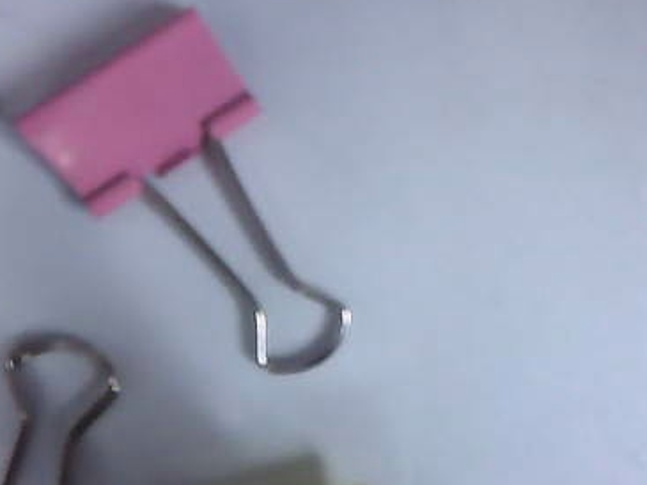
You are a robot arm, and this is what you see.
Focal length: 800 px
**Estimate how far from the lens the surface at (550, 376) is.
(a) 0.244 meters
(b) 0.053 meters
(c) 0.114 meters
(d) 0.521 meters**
c

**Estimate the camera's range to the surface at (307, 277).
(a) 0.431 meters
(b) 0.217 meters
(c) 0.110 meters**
c

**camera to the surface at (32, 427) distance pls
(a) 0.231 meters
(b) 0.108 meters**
b

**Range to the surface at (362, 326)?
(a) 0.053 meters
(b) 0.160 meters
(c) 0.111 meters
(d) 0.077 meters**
c

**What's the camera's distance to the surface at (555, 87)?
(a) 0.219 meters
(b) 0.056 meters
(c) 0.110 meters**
c

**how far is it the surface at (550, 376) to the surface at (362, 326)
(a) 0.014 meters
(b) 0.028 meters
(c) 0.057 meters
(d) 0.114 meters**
b

